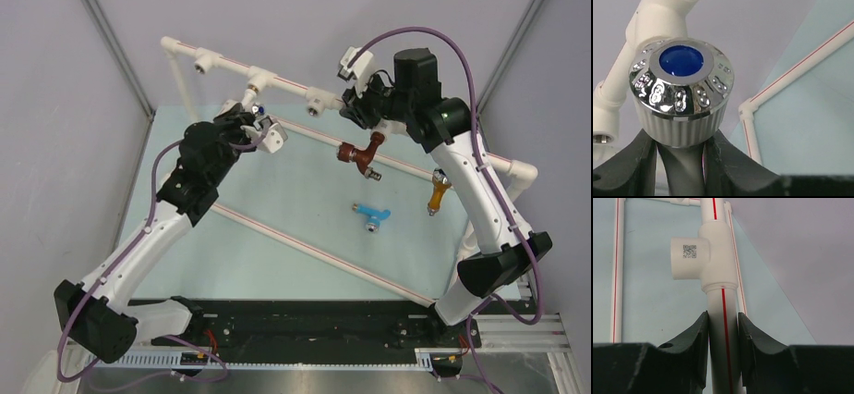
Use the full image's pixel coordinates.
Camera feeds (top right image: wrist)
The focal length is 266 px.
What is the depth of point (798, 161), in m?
0.49
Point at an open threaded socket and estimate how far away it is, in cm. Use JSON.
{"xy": [601, 137], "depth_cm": 30.3}
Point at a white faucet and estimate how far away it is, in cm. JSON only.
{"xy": [681, 152], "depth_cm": 11.1}
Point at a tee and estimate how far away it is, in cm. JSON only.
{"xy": [662, 8], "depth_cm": 16.9}
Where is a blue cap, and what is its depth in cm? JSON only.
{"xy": [681, 60], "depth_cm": 10.1}
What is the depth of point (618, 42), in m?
0.52
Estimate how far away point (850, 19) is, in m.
0.48
